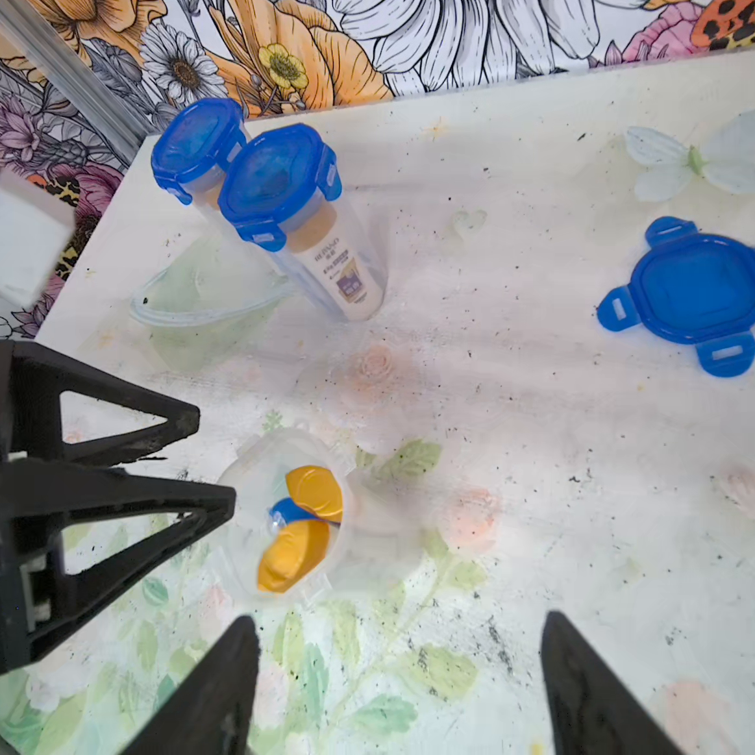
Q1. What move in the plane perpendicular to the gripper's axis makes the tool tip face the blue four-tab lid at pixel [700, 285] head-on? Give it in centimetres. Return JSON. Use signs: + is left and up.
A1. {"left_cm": -21.7, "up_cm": 0.6}

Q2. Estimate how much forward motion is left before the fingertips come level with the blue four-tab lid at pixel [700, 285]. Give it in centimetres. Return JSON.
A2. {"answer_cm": 25.0}

